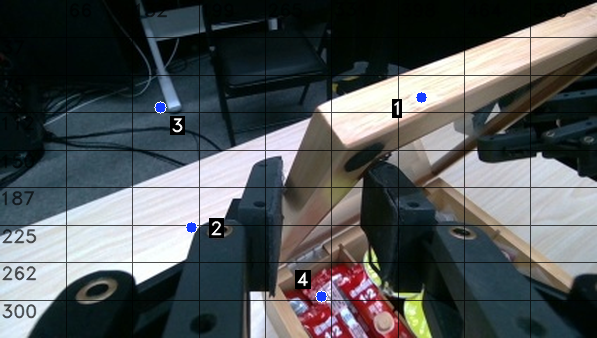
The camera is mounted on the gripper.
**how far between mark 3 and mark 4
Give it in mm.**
My estimate is 1727 mm.

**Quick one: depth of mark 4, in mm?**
Somewhere near 255 mm.

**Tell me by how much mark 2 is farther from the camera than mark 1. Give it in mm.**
About 305 mm.

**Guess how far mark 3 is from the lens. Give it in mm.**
That's 1716 mm.

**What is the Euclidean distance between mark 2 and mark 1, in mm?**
Straight line: 361 mm.

